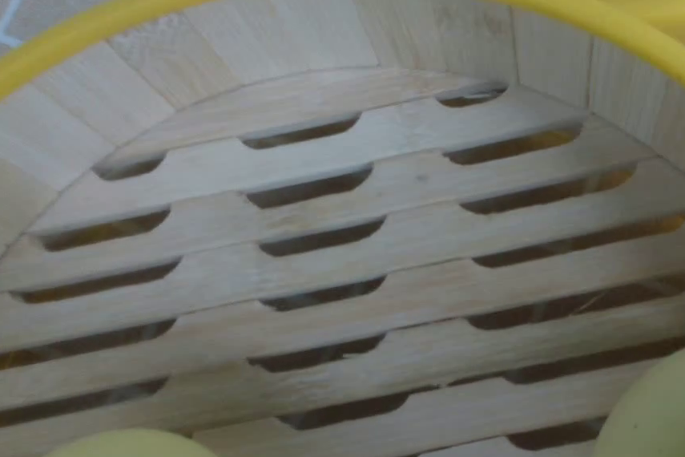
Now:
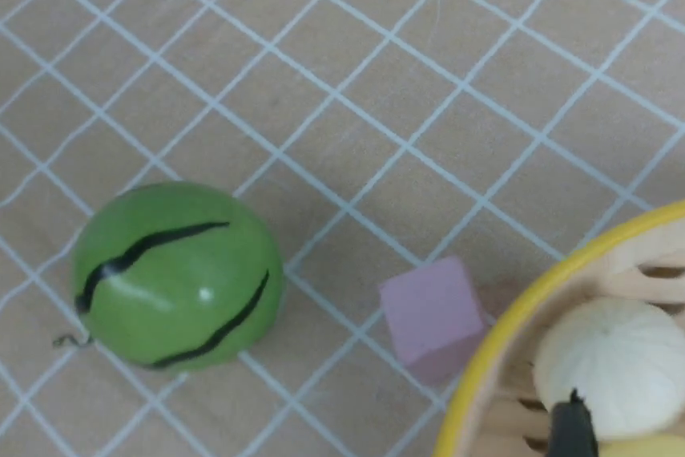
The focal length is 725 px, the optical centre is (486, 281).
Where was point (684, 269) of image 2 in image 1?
[162, 157]
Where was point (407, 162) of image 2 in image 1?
out of view
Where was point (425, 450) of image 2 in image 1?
out of view
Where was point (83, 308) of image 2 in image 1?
out of view
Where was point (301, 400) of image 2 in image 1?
out of view
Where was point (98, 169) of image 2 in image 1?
out of view
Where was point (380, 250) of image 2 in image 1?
out of view
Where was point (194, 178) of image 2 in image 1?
out of view
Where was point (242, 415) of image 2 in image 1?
out of view
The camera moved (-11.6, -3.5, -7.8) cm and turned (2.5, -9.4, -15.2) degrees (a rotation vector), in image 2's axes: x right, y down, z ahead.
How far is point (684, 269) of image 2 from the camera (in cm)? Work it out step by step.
Same point in image 1: (162, 157)
Lens distortion: small
Without the rotation = (162, 157) rotated by (-2.5, 9.4, 15.2) degrees = (333, 134)
Shift in x = 333 - 684 = -351 px
Pixels from centre = 333 - 486 = -153 px
Depth = (focal length * move right - pixels from centre * move ahead) / shift = (725 * (-11.6) - (-153) * (-7.8)) / (-351) = (-8410 - 1193.4) / (-351) = -9603.4 / (-351) = 27.4 cm
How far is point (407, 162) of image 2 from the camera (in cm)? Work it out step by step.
Same point in image 1: out of view, so can't triangulate
Depth ≈ 33.3 cm
